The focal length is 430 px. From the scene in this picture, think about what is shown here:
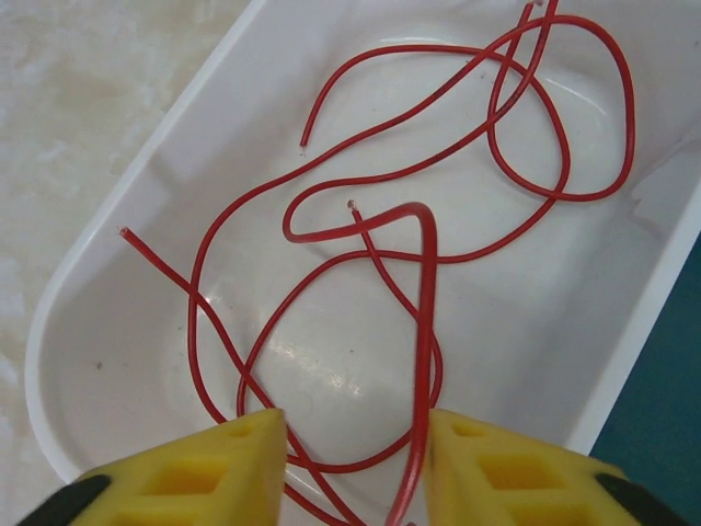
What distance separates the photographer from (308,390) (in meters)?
0.182

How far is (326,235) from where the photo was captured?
0.197 m

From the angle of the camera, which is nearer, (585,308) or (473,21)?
(585,308)

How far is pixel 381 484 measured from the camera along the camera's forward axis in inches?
6.66

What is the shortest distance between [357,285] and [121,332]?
0.317 ft

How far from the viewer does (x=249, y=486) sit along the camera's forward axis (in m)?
0.065

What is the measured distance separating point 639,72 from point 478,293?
0.106m

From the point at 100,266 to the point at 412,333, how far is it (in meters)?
0.121

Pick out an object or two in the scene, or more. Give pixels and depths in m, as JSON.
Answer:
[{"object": "white tray", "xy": [99, 296], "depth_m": 0.154}]

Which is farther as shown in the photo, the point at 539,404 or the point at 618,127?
the point at 618,127

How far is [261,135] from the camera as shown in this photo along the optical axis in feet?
0.629

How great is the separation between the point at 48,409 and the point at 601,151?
0.230 meters

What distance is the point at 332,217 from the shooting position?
0.653 ft

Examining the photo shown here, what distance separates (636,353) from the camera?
0.358ft

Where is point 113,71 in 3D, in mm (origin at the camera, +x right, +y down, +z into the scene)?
(-135, -111, 242)

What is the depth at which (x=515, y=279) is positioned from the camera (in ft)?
0.591

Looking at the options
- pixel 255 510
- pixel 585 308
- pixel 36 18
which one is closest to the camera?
pixel 255 510

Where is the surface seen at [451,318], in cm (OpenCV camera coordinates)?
(4.2, 2.1, 18.0)
